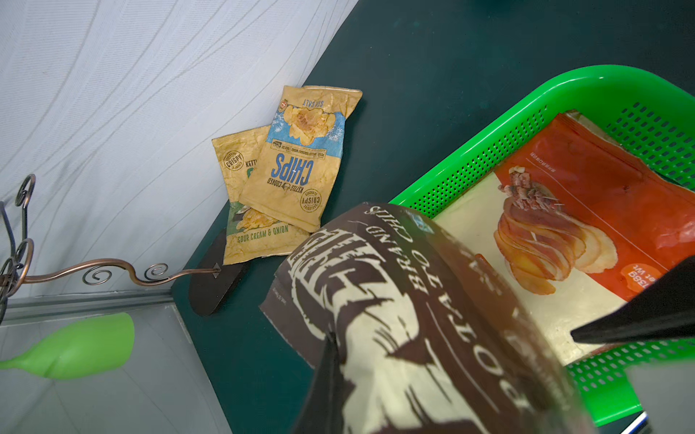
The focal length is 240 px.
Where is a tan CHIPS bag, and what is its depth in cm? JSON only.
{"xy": [288, 187], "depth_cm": 49.5}
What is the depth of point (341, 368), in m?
0.07
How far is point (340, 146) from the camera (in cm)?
46.1
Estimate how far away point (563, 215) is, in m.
0.27
